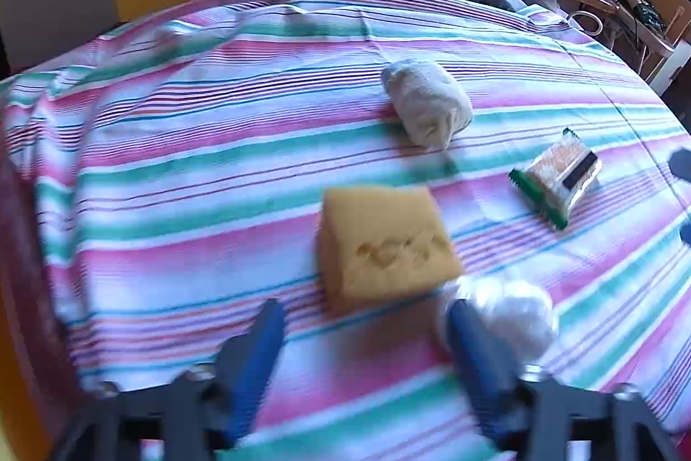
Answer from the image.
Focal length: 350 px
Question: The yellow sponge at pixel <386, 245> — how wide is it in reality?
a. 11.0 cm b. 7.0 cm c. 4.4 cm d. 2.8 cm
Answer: b. 7.0 cm

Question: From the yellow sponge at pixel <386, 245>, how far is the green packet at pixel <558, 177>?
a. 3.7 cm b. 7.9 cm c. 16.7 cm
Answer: c. 16.7 cm

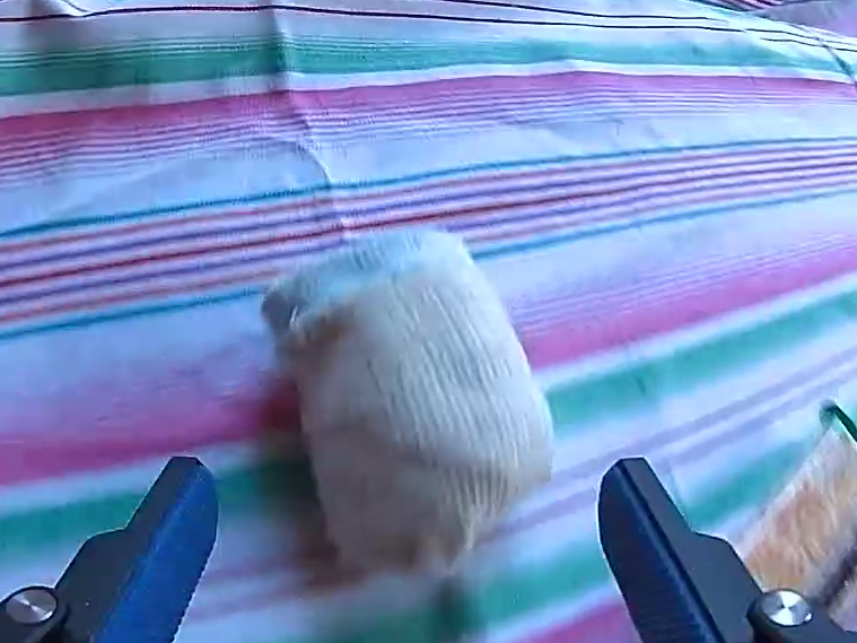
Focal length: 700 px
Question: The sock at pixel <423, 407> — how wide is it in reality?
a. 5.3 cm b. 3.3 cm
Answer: a. 5.3 cm

